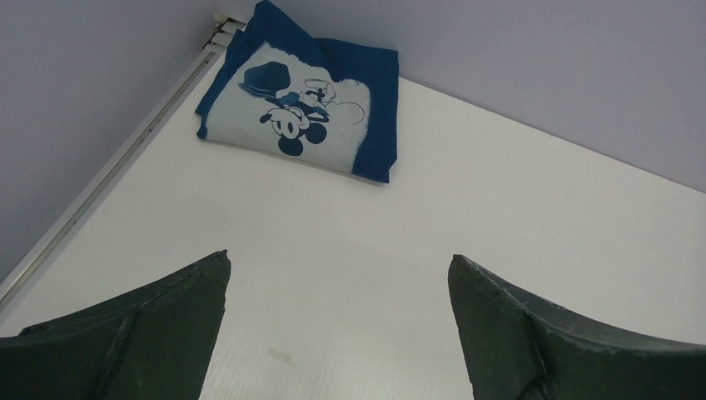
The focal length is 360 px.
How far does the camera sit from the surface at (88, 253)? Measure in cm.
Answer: 34.5 cm
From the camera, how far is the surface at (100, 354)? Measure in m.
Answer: 0.072 m
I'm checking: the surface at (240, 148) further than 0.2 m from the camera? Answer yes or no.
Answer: yes
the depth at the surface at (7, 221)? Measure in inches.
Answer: 13.4 in
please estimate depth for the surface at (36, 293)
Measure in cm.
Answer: 32.2 cm
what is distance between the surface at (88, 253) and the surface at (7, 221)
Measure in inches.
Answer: 3.2 in
